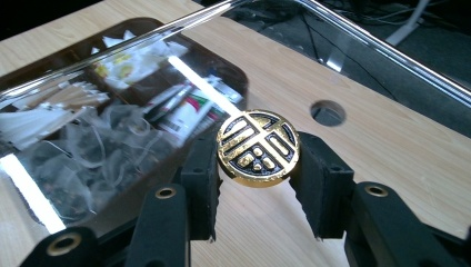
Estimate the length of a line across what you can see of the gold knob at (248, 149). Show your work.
Actual size ≈ 2.9 cm
Opposite edges: (218, 149), (299, 149)
Apparent size = 299 - 218 = 81 px
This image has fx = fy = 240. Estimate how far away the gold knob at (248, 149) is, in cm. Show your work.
Depth = focal length × actual size / apparent size = 240 × 2.9 / 81 = 8.6 cm
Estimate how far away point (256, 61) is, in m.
0.41
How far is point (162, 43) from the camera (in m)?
0.36
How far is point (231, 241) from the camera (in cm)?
24.4
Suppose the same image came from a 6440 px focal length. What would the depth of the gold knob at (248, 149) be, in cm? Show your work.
Depth = focal length × actual size / apparent size = 6440 × 2.9 / 81 = 230.6 cm
